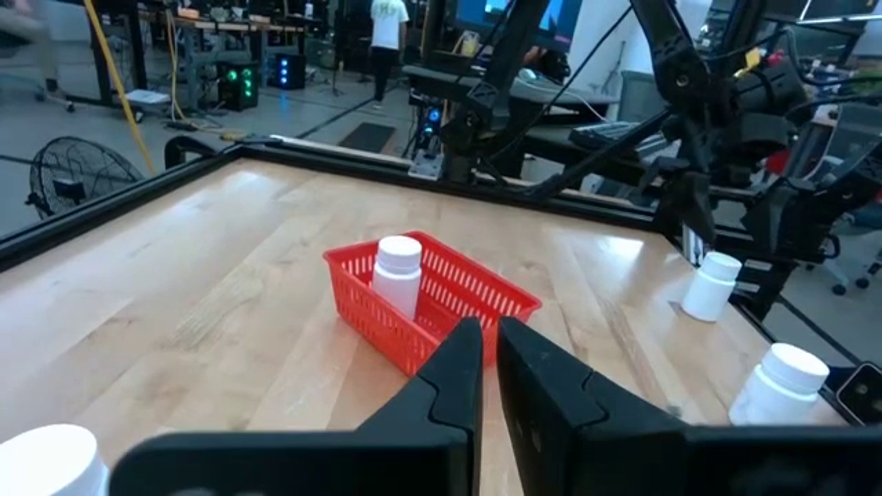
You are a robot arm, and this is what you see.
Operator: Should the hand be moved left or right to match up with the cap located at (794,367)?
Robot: Right.
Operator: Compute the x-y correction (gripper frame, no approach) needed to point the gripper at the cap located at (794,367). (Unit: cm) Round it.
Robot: 23cm right and 12cm down.
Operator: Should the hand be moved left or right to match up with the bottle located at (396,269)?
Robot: Left.
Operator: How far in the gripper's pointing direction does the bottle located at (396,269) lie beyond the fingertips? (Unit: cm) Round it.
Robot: 24cm.
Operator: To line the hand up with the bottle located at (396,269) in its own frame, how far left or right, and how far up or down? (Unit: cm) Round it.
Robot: 5cm left and 8cm down.
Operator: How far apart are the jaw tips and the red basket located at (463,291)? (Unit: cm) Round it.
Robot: 30cm.
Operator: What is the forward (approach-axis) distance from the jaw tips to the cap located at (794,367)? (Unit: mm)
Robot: 167mm.
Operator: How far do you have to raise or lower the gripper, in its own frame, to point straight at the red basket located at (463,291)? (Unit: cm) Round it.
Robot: 12cm down.
